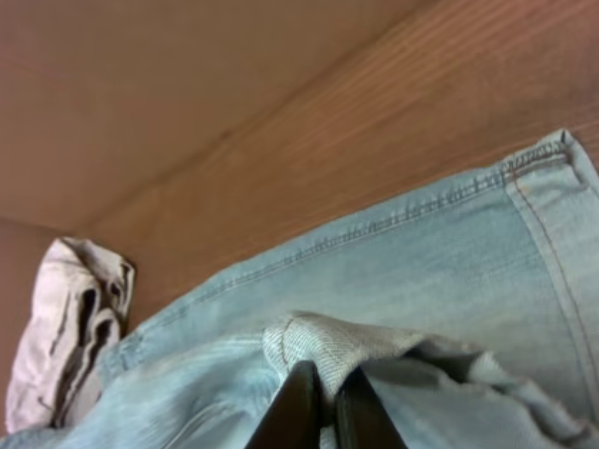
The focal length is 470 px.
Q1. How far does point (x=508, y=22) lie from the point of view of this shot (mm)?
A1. The depth is 271 millimetres.

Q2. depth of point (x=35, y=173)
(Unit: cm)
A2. Looks like 64.5 centimetres.

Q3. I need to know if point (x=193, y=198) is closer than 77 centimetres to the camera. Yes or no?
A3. yes

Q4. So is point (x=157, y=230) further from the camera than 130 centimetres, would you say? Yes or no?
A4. no

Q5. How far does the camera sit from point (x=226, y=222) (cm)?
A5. That's 46.2 centimetres.

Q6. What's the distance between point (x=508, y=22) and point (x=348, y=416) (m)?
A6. 0.279 metres or so.

